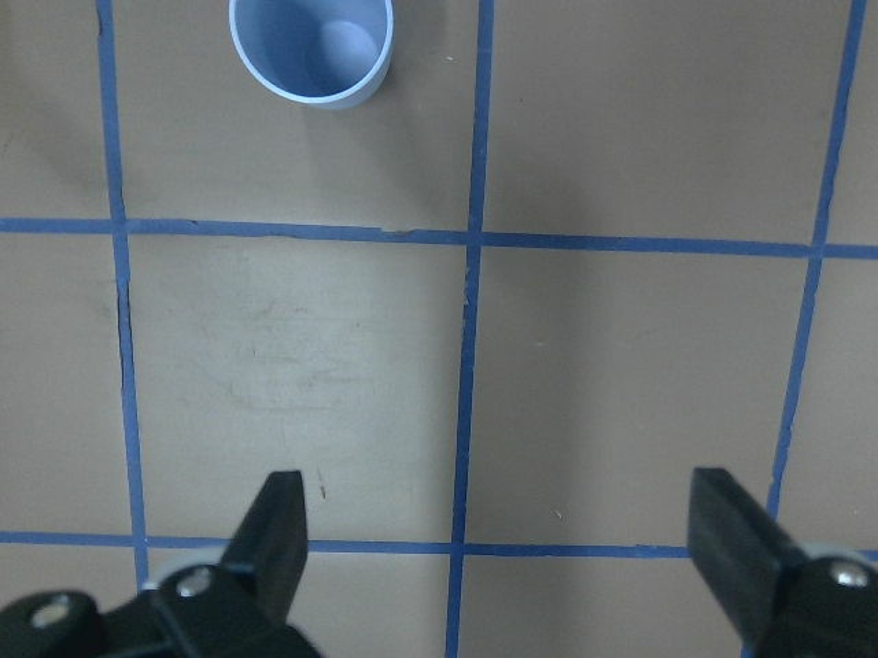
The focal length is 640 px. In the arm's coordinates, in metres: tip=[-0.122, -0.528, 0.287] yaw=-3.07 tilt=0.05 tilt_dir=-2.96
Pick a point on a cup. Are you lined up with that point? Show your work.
Cup: at (312, 47)
Spot straight below the gripper: (456, 298)
Offset right in the image ≈ -0.089 m
Offset up in the image ≈ 0.165 m
Image right, in the arm's axes = (cos(yaw), sin(yaw)) = (cos(-3.07), sin(-3.07)) = (-0.997, -0.072)
Image up, in the arm's axes = (-sin(yaw), cos(yaw)) = (0.072, -0.997)
Move = offset right · image right + offset up · image up = -0.089 · (-0.997, -0.072) + 0.165 · (0.072, -0.997) = (0.101, -0.158) m
Goal = tip + move = (-0.122, -0.528) + (0.101, -0.158) = (-0.021, -0.686) m
Distance to move = √(0.101² + (-0.158)²) = 0.188 m
Lined up (within 0.02 m)? 0.188 ≥ 0.02, so no
